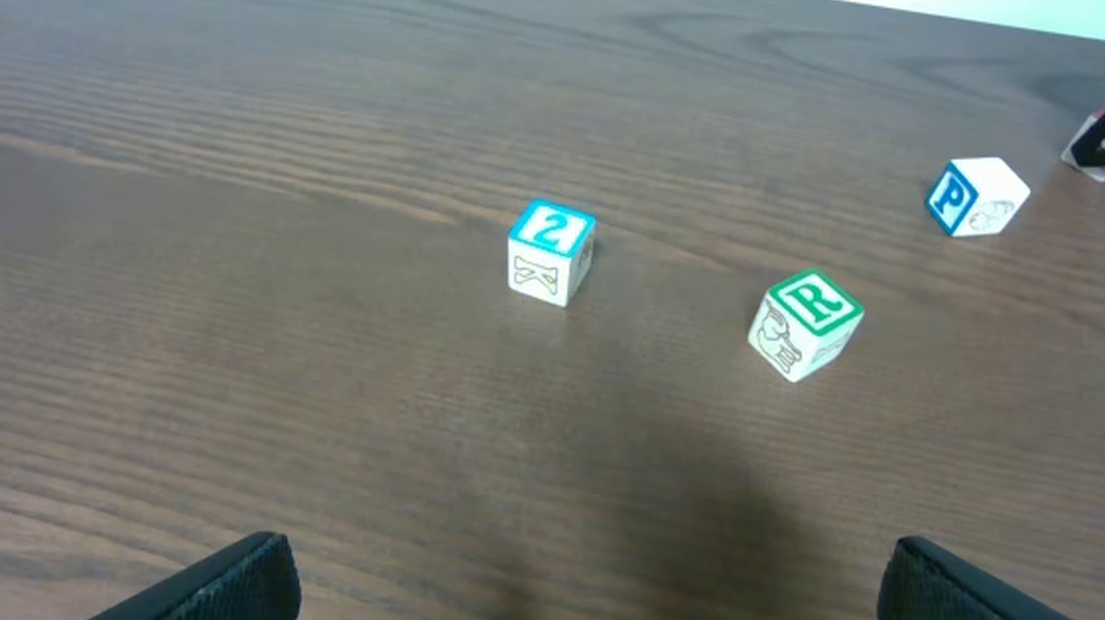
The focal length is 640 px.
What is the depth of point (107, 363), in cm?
24.6
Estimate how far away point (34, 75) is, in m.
0.362
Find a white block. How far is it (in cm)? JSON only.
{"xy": [554, 233], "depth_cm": 26.5}
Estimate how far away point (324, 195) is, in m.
0.317
